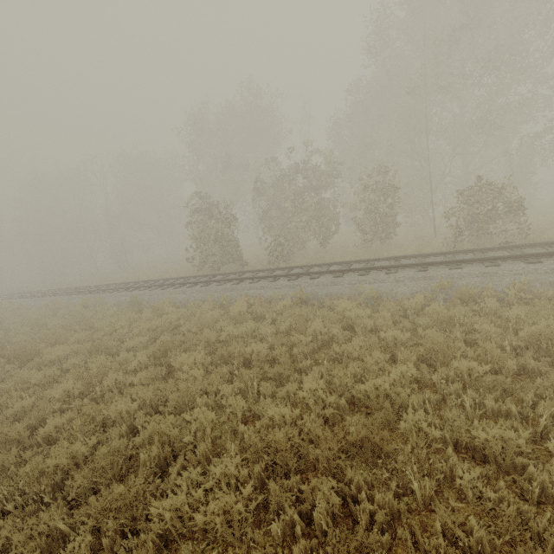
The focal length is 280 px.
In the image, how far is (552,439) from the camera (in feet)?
10.8

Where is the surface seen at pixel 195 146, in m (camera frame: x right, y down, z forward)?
(-8.91, -14.19, 30.17)

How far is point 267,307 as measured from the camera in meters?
9.93

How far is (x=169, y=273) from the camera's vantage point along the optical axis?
24875 millimetres

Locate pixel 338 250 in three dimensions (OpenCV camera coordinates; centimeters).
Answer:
(436, -186, 1950)

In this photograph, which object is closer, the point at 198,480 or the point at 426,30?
the point at 198,480

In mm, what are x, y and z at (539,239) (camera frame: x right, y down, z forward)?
(10448, -1497, 11016)

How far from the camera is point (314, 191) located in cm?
1812

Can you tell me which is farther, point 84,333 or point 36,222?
point 36,222

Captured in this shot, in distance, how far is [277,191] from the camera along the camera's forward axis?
1992 cm

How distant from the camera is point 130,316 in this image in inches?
459

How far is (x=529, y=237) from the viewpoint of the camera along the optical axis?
11242mm

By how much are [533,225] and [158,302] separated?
1948cm

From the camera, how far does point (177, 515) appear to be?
3.24m

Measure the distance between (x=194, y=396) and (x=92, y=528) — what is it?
249 cm

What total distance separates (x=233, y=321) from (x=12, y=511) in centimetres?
640

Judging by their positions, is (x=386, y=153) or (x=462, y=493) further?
(x=386, y=153)

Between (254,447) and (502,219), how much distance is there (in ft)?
47.8

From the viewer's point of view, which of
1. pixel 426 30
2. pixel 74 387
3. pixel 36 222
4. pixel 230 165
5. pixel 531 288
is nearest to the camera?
pixel 74 387

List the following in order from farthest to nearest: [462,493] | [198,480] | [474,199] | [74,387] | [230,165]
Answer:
[230,165], [474,199], [74,387], [198,480], [462,493]

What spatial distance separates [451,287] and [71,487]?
9595 mm
